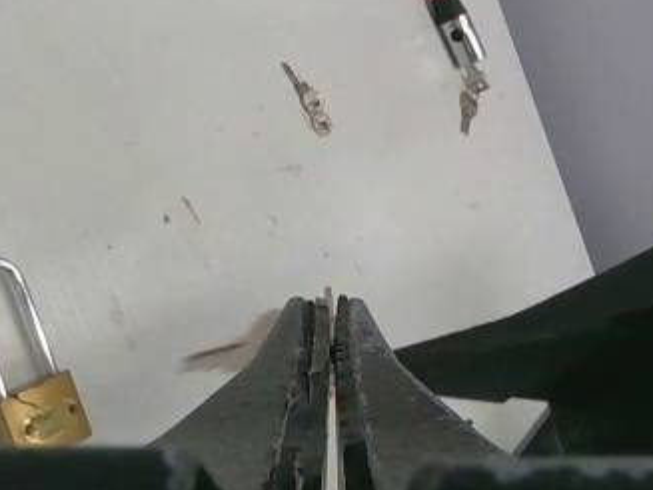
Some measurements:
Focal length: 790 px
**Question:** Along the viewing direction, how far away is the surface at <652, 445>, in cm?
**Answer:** 21.9 centimeters

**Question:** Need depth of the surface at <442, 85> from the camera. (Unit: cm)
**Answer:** 60.4 centimeters

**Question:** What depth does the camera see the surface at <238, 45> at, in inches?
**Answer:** 16.6 inches

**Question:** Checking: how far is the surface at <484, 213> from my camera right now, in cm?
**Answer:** 60.6 centimeters

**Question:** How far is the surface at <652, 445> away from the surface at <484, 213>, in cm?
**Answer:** 39.7 centimeters

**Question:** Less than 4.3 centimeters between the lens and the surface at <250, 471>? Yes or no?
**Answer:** No

